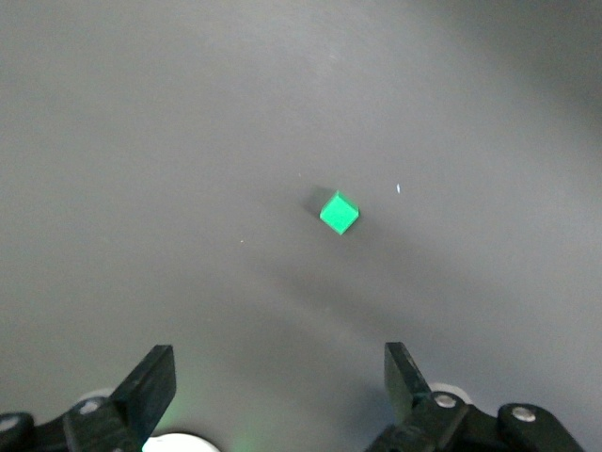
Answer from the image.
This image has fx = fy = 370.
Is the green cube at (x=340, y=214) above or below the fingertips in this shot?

above

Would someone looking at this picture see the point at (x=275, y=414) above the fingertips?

no

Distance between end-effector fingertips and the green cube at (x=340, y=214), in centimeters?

32.6

